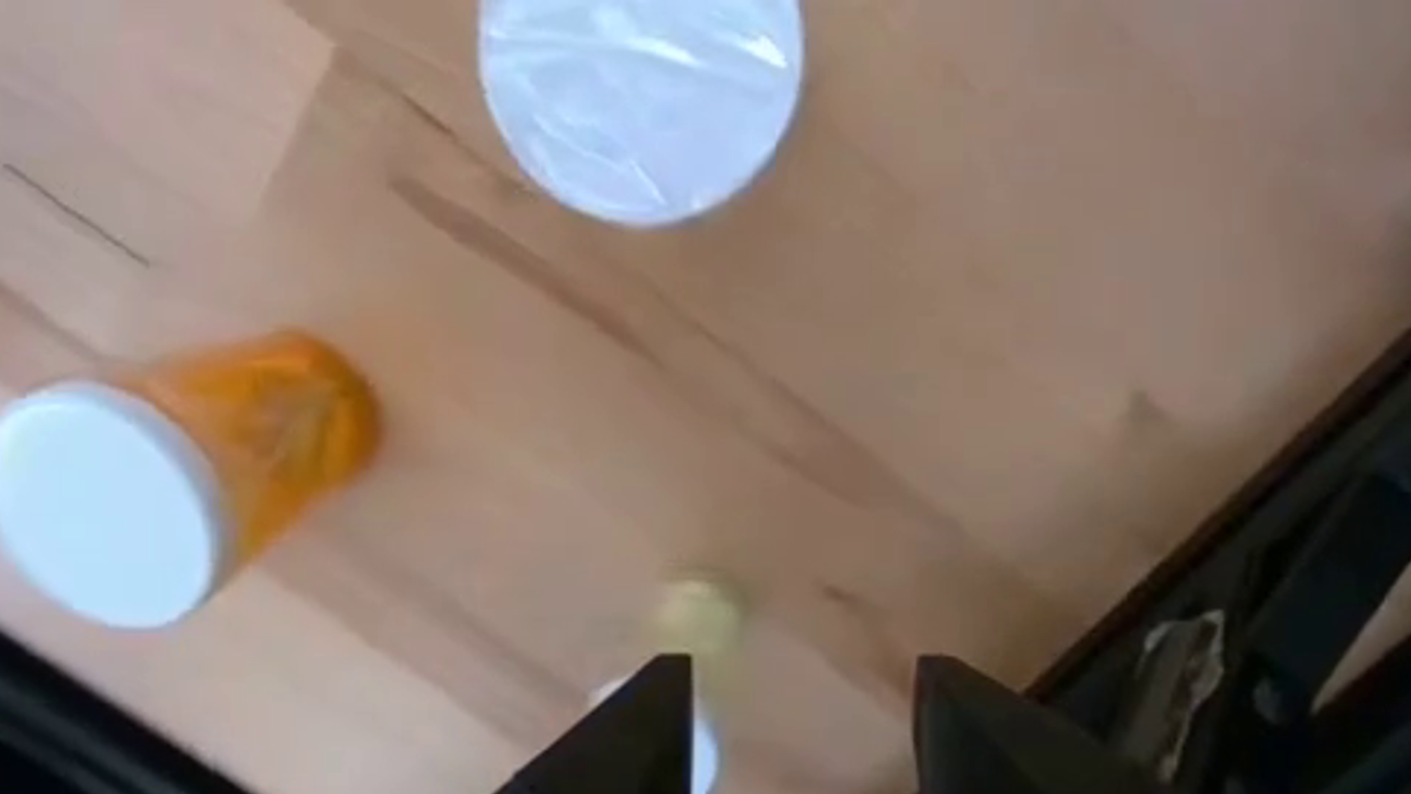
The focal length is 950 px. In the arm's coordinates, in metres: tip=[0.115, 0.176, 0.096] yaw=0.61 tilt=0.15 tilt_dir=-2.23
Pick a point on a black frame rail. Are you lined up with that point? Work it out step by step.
Black frame rail: pixel (1315, 613)
Spot straight below the gripper: (844, 423)
Offset right in the picture ≈ 0.087 m
Offset up in the picture ≈ -0.022 m
Picture right, in the arm's axes = (cos(yaw), sin(yaw)) = (cos(0.61), sin(0.61)) = (0.820, 0.573)
Picture up, in the arm's axes = (-sin(yaw), cos(yaw)) = (-0.573, 0.820)
Move = offset right × picture right + offset up × picture up = 0.087 × (0.820, 0.573) + (-0.022) × (-0.573, 0.820) = (0.084, 0.032) m
New position = tip + move = (0.115, 0.176) + (0.084, 0.032) = (0.199, 0.208) m
Distance to move = √(0.084² + 0.032²) = 0.090 m
Lined up (within 0.02 m)? 0.090 ≥ 0.02, so no
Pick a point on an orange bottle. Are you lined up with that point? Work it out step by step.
Orange bottle: pixel (177, 481)
Spot straight below the gripper: (844, 423)
Offset right in the picture ≈ -0.107 m
Offset up in the picture ≈ 0.007 m (measured in the arm's xy plane; from this camera angle, the point appears below the landing spot)
Picture right, in the arm's axes = (cos(yaw), sin(yaw)) = (cos(0.61), sin(0.61)) = (0.820, 0.573)
Picture up, in the arm's axes = (-sin(yaw), cos(yaw)) = (-0.573, 0.820)
Move = offset right × picture right + offset up × picture up = -0.107 × (0.820, 0.573) + 0.007 × (-0.573, 0.820) = (-0.092, -0.056) m
New position = tip + move = (0.115, 0.176) + (-0.092, -0.056) = (0.023, 0.120) m
Distance to move = √((-0.092)² + (-0.056)²) = 0.108 m
Lined up (within 0.02 m)? 0.108 ≥ 0.02, so no
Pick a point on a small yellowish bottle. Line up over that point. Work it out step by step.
Small yellowish bottle: pixel (692, 613)
Spot straight below the gripper: (844, 423)
Offset right in the picture ≈ -0.034 m
Offset up in the picture ≈ -0.047 m
Picture right, in the arm's axes = (cos(yaw), sin(yaw)) = (cos(0.61), sin(0.61)) = (0.820, 0.573)
Picture up, in the arm's axes = (-sin(yaw), cos(yaw)) = (-0.573, 0.820)
Move = offset right × picture right + offset up × picture up = -0.034 × (0.820, 0.573) + (-0.047) × (-0.573, 0.820) = (-0.001, -0.058) m
New position = tip + move = (0.115, 0.176) + (-0.001, -0.058) = (0.114, 0.118) m
Distance to move = √((-0.001)² + (-0.058)²) = 0.058 m
Lined up to begin with (within 0.02 m)? 0.058 ≥ 0.02, so no
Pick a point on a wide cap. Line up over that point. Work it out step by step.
Wide cap: pixel (642, 106)
Spot straight below the gripper: (844, 423)
Offset right in the picture ≈ -0.028 m
Offset up in the picture ≈ 0.062 m
Picture right, in the arm's axes = (cos(yaw), sin(yaw)) = (cos(0.61), sin(0.61)) = (0.820, 0.573)
Picture up, in the arm's axes = (-sin(yaw), cos(yaw)) = (-0.573, 0.820)
Move = offset right × picture right + offset up × picture up = -0.028 × (0.820, 0.573) + 0.062 × (-0.573, 0.820) = (-0.058, 0.035) m
New position = tip + move = (0.115, 0.176) + (-0.058, 0.035) = (0.057, 0.211) m
Distance to move = √((-0.058)² + 0.035²) = 0.068 m
Lined up to begin with (within 0.02 m)? 0.068 ≥ 0.02, so no
